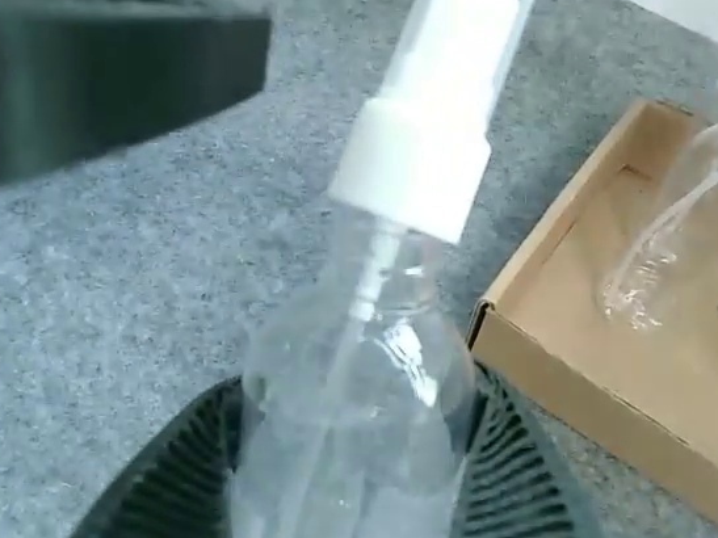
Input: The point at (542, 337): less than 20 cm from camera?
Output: no
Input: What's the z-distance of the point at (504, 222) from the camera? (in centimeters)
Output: 28
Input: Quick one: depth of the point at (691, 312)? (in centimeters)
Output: 25
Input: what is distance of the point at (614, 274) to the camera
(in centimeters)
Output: 26
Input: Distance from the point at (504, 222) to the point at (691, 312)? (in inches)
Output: 4
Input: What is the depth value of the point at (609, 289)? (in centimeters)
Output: 26
